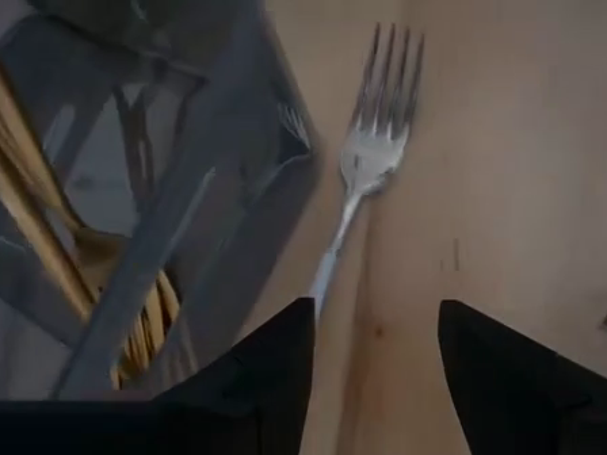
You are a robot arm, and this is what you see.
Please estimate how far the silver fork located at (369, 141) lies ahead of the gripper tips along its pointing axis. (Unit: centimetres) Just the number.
6
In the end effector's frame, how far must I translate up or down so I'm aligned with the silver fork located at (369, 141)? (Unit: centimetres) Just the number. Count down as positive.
-4
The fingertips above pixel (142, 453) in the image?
yes
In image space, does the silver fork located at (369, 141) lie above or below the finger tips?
above
